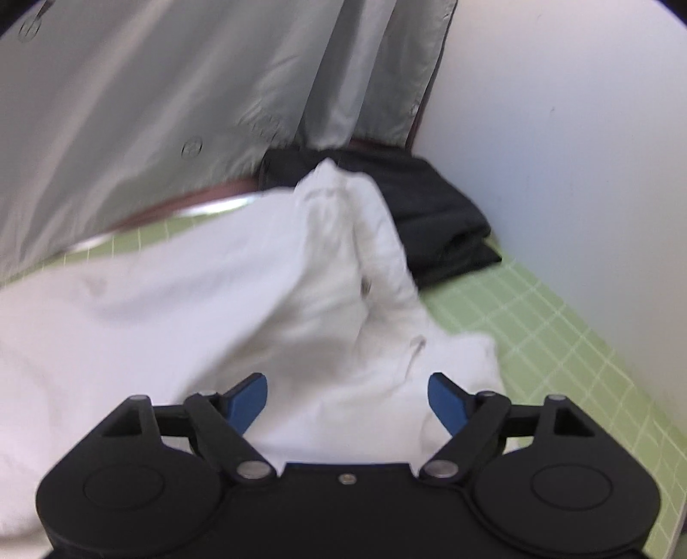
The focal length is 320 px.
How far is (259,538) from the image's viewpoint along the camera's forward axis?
3.6 cm

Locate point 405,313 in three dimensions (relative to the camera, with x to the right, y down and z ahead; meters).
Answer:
(0.049, 0.020, 0.287)

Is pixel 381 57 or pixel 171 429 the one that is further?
pixel 381 57

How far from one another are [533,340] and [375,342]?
0.175m

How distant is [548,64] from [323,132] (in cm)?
32.8

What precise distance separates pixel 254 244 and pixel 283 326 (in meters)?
0.066

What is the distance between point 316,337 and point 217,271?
81mm

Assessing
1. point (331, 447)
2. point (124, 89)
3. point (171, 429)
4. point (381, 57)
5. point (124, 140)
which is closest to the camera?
point (171, 429)

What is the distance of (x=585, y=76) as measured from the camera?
8.87 inches

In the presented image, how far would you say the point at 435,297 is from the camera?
0.325 meters

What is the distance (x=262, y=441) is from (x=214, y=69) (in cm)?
39.0

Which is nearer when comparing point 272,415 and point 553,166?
point 272,415

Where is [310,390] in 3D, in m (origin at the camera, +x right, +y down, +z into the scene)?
(-0.031, 0.073, 0.225)

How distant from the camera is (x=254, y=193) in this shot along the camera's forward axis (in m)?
0.425

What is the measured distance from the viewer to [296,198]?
0.788ft

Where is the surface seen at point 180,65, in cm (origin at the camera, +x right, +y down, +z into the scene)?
(-19.7, -25.8, 25.7)

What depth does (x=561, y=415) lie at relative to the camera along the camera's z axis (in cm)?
7.1

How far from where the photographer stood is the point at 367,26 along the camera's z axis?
313 millimetres

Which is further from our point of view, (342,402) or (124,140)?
(124,140)

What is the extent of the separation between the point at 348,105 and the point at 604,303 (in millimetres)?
426

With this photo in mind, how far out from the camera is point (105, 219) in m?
0.320

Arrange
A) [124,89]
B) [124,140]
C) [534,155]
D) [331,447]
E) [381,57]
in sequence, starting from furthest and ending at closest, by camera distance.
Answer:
[381,57], [534,155], [124,140], [124,89], [331,447]

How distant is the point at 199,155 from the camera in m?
0.356
